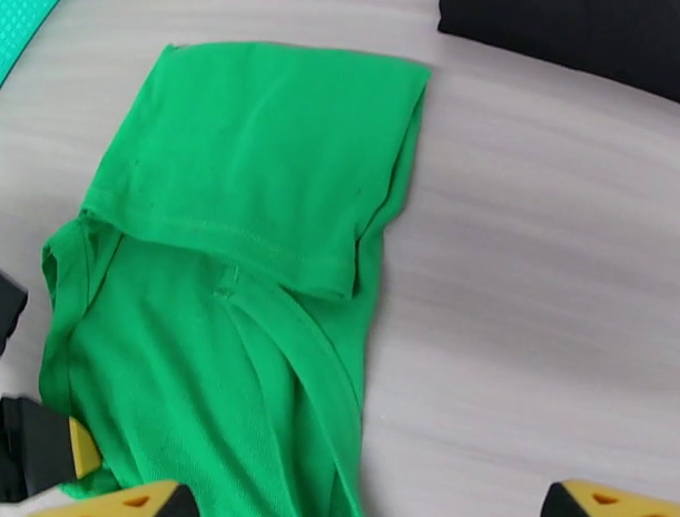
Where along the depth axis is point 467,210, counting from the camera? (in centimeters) ~26.1 centimeters
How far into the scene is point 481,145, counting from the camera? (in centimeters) ~27.1 centimeters
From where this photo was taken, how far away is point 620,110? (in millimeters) ~264 millimeters
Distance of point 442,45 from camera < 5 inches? Nope
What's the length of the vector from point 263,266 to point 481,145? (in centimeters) ~14.9 centimeters
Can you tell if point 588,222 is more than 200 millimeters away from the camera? Yep
